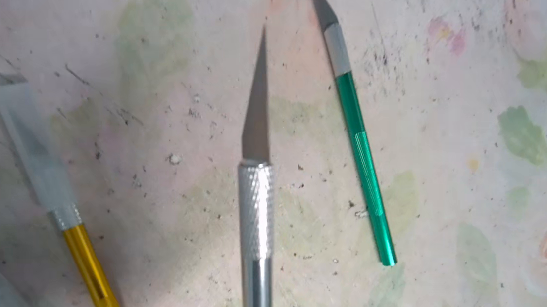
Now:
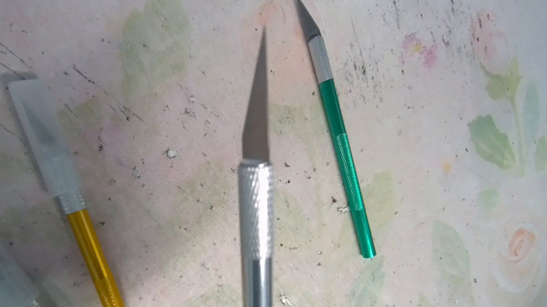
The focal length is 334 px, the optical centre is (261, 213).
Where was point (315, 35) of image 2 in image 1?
[332, 22]
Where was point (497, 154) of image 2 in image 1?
[529, 148]
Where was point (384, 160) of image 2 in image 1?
[406, 159]
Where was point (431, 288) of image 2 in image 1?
[455, 295]
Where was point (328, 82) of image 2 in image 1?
[347, 75]
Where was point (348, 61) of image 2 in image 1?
[367, 50]
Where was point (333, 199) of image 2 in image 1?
[350, 204]
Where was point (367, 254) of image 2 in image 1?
[387, 261]
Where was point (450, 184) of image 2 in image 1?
[477, 183]
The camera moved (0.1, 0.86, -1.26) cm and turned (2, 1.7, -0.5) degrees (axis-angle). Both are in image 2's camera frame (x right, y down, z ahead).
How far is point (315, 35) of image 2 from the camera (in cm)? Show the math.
In image 1: (332, 22)
Lens distortion: small, but non-square pixels can throw off triangulation
Depth by eye ≈ 16.5 cm
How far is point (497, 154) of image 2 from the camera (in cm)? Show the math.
In image 1: (529, 148)
Lens distortion: small
Without the rotation = (529, 148) rotated by (-2, -1.7, 0.5) degrees = (512, 164)
Parallax in x = 512 - 497 = 15 px
Pixels from centre = 512 - 261 = 251 px
Depth = (focal length × move right - pixels from centre × move ahead) / parallax = (334 × 0.1 - 251 × (-1.26)) / 15 = (33.4 - (-316.26)) / 15 = 349.66 / 15 = 23.3 cm
